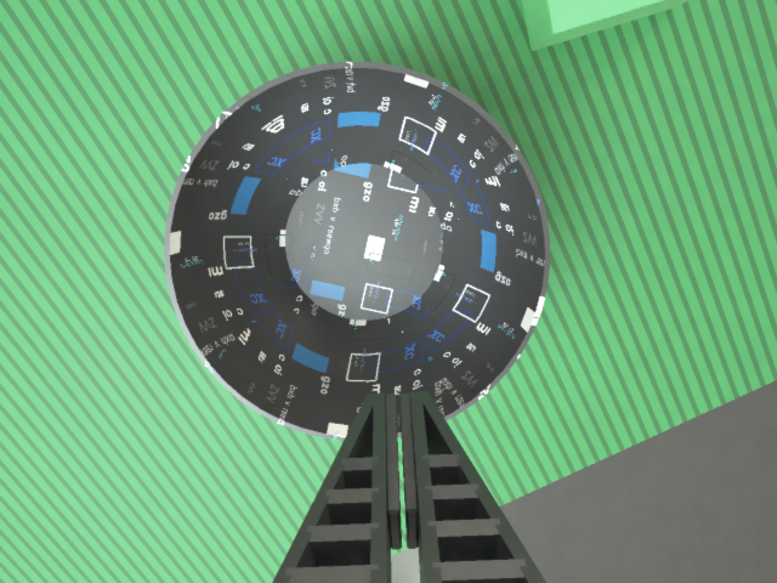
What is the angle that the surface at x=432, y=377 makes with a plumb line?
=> 22 deg.
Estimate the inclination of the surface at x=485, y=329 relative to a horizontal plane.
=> 67 deg.
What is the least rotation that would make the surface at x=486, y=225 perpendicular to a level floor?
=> 32 deg.
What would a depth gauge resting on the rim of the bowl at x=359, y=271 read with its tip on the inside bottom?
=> 6.9 centimeters.
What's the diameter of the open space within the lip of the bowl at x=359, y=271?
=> 15.7 centimeters.
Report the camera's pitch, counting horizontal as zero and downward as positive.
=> 75 deg.
